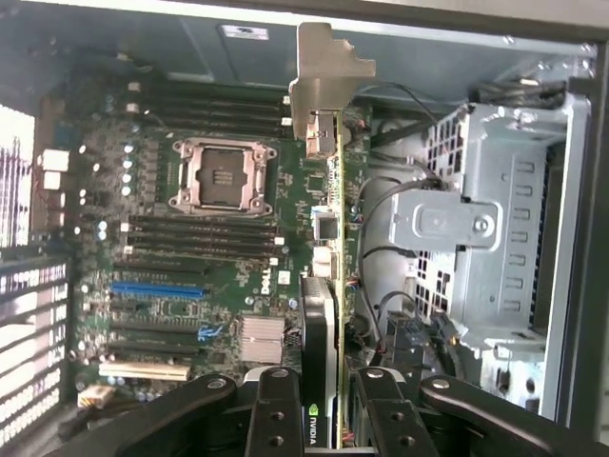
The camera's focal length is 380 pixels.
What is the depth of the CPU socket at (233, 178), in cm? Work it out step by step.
True size ≈ 8.3 cm
Edges: (180, 175), (264, 181)
Size in pixels = sqrt((264 - 180)^2 + (181 - 175)^2) = 84 px
Depth = focal length * true size / size in pixels = 380 * 8.3 / 84 = 37.5 cm
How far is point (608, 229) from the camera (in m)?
0.235
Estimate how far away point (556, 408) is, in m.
0.243
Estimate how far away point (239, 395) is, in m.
0.102
